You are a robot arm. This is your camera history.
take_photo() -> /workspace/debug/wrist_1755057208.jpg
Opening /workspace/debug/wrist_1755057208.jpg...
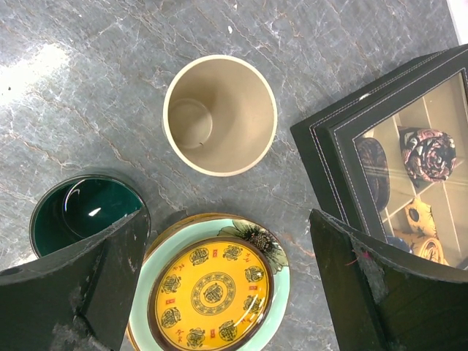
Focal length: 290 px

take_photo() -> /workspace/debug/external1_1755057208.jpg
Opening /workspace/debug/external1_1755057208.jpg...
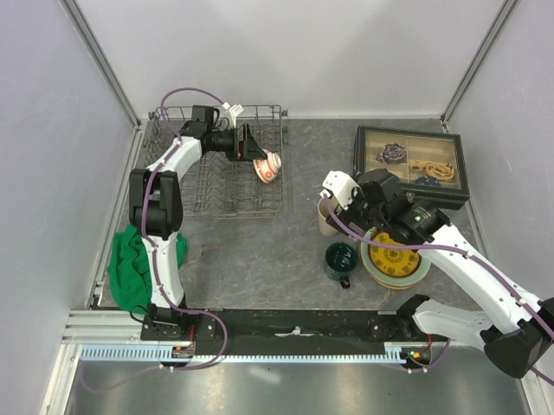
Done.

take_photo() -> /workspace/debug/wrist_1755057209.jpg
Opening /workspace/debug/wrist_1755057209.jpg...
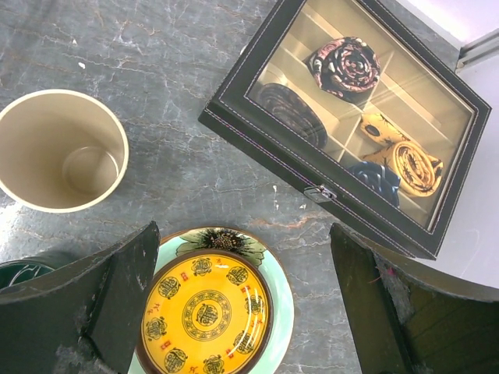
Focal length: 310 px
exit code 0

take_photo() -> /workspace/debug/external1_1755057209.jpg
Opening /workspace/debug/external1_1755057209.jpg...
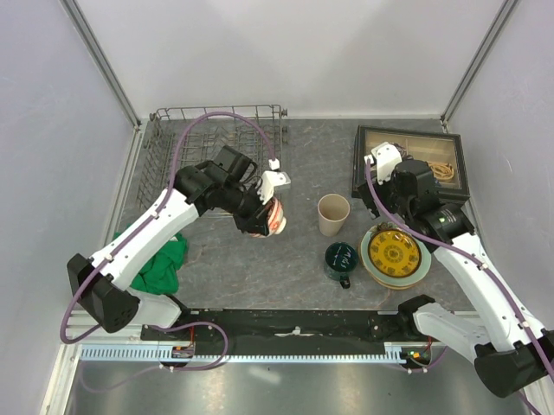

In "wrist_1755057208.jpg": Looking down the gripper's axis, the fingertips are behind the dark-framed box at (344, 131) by 6.1 inches.
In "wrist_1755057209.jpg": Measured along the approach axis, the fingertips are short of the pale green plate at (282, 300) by 1.9 inches.
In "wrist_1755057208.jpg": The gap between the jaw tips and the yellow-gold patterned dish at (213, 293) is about 8.8 inches.
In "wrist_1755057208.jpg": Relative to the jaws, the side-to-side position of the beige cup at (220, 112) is 0.4 inches left.
